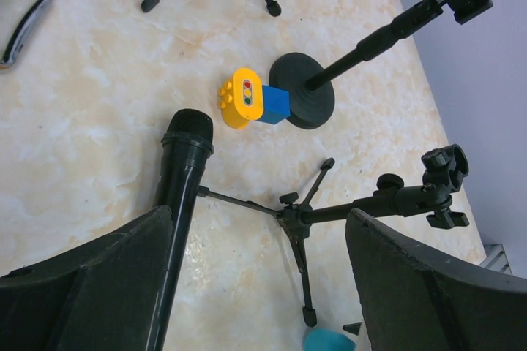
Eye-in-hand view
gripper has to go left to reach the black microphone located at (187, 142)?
yes
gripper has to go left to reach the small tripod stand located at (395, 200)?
no
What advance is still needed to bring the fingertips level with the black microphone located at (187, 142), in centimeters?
The black microphone located at (187, 142) is 12.7 cm ahead.
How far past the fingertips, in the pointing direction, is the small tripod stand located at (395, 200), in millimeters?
62 mm forward.
